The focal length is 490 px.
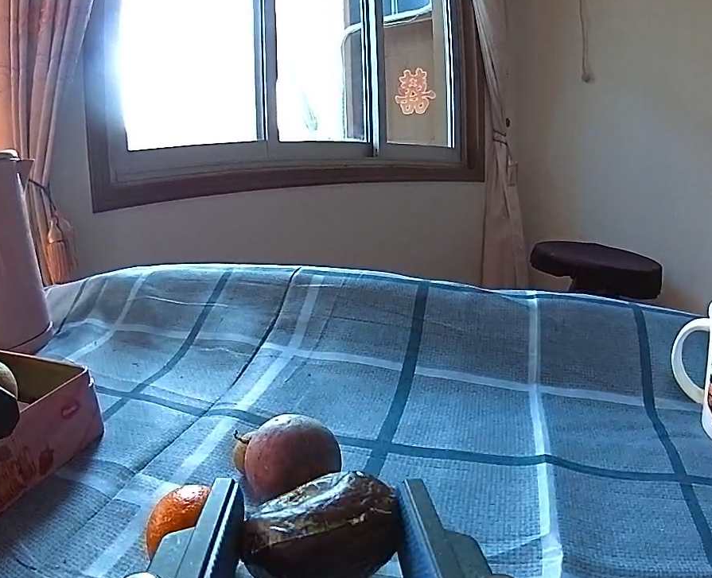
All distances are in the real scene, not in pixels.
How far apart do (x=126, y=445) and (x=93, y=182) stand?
105.7 cm

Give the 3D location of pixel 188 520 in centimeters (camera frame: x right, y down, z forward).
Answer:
(-6.5, 9.0, 16.8)

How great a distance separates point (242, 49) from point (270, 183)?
0.483 meters

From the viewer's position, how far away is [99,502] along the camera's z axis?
229 millimetres

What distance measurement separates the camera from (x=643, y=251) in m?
2.104

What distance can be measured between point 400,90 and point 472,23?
59.2 centimetres

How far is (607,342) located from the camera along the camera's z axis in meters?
0.383

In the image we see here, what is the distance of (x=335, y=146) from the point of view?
5.807 feet

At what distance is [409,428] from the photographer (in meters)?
0.319

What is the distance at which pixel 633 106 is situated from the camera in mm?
1993

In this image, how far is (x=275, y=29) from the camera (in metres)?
1.481

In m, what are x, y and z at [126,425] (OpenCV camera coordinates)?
(-0.164, 0.094, 0.312)

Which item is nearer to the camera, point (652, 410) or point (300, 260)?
point (652, 410)

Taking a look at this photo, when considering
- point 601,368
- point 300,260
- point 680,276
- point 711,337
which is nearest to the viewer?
point 711,337

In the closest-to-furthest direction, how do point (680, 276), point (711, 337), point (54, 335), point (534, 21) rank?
point (711, 337)
point (54, 335)
point (680, 276)
point (534, 21)

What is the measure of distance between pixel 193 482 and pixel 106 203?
3.653 ft

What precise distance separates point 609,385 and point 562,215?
2.247 m

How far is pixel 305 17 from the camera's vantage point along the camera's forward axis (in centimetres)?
161.7

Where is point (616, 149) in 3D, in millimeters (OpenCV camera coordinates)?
(1285, -727, 2108)

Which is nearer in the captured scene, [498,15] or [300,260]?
[300,260]

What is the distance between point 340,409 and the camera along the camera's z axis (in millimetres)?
344

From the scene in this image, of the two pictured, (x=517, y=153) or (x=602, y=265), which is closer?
(x=602, y=265)

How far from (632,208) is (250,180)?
5.881 feet
